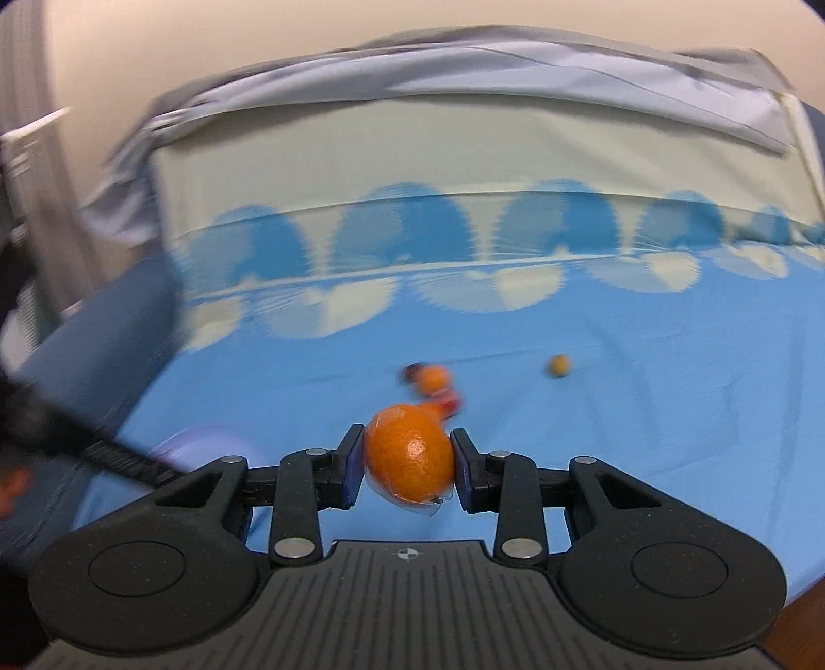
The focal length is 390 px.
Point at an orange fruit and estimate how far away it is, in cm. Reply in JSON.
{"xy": [408, 450], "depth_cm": 12.2}
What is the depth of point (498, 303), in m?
0.60
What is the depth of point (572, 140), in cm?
59.1
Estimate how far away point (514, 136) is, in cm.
59.8
